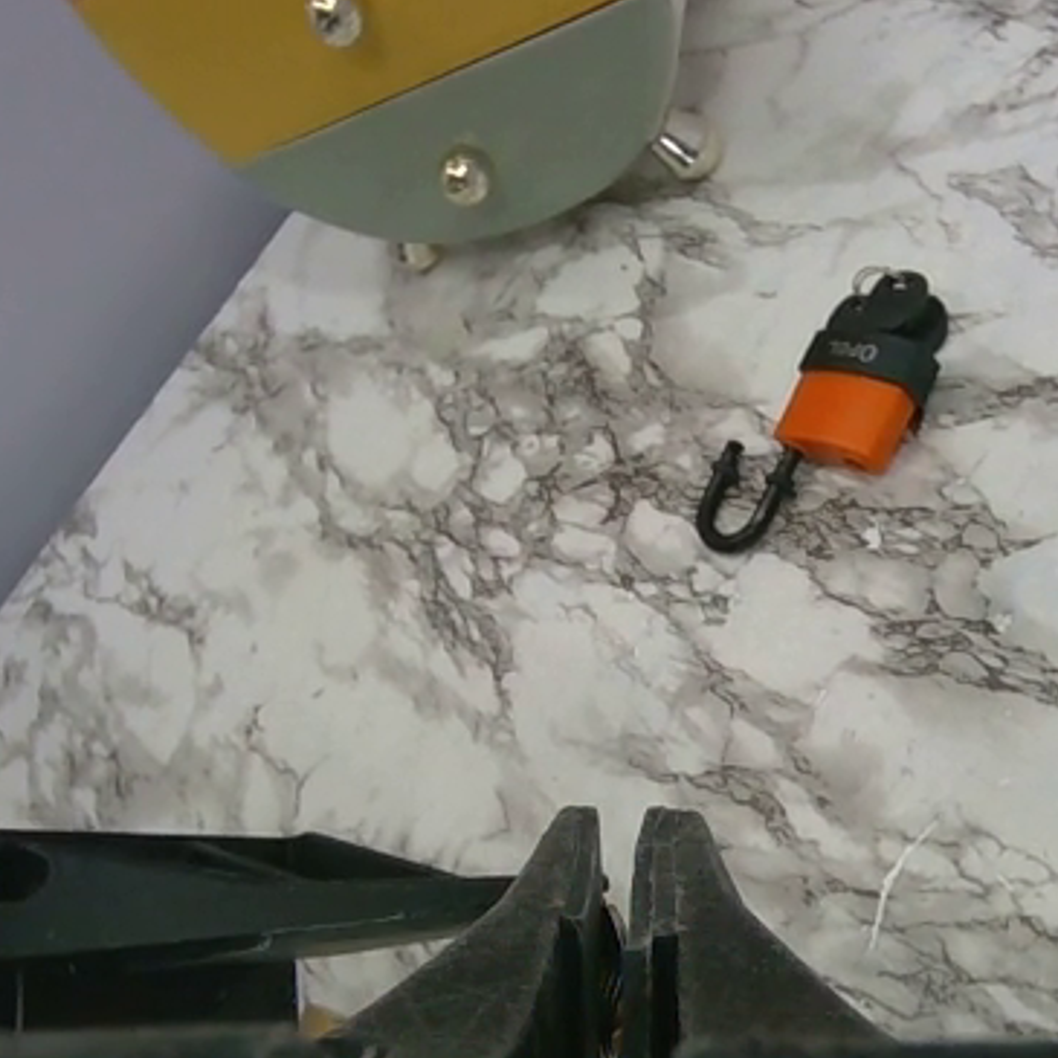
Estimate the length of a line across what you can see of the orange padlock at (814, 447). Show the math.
Real span ≈ 11.0 cm
Opposite edges: (731, 553), (934, 296)
Span in pixels = √((934 − 731)² + (553 − 296)²) = 328 px
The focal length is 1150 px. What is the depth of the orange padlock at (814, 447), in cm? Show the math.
Distance from the camera = focal length × real span / span in pixels = 1150 × 11.0 / 328 = 38.6 cm
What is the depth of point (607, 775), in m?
0.386
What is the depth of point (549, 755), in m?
0.402
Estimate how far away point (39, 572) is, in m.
0.630
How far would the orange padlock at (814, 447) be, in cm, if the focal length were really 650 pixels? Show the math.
Distance from the camera = focal length × real span / span in pixels = 650 × 11.0 / 328 = 21.8 cm
